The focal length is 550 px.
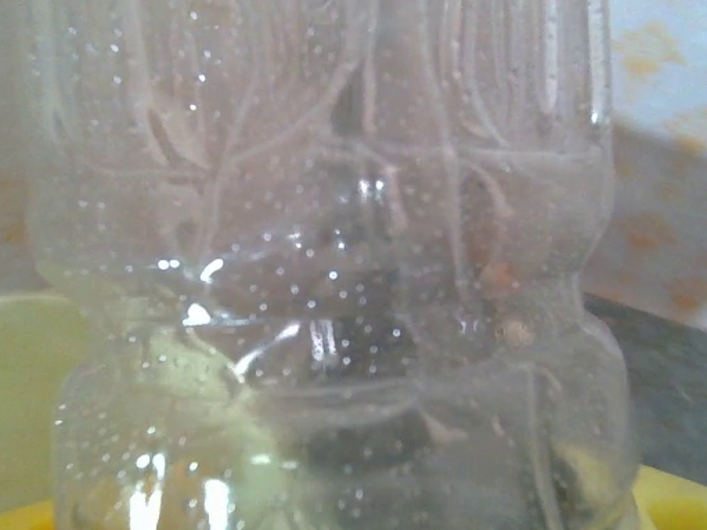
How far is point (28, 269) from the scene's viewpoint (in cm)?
35.5

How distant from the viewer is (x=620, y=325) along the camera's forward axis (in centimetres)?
62.5

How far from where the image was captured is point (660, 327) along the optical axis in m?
0.623

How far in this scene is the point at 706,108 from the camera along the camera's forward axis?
49.2 cm

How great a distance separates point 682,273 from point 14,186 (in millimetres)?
636

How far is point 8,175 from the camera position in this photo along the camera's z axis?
0.322 m

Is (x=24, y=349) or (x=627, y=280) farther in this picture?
(x=627, y=280)

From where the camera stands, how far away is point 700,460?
19.97 inches

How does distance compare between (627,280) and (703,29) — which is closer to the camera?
(703,29)

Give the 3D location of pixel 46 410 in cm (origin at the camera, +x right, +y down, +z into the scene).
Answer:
(-15.3, 7.2, 26.9)

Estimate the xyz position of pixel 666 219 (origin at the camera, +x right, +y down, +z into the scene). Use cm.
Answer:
(33.3, -4.9, 57.3)

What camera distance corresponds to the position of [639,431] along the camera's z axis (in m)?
0.529

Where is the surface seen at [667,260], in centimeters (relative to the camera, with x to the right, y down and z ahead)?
(35.1, -0.5, 60.1)

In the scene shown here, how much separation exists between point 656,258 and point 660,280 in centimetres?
3.2

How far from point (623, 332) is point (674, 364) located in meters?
0.061

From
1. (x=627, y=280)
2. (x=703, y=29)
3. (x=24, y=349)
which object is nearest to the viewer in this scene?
(x=24, y=349)

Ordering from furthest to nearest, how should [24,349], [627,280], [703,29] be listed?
1. [627,280]
2. [703,29]
3. [24,349]

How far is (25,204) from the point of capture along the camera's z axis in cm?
33.7

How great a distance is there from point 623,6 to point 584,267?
0.297 meters

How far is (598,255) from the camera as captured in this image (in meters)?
0.639

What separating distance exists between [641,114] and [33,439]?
55.7 centimetres

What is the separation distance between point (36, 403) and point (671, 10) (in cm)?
54.9

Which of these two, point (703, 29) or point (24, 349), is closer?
point (24, 349)
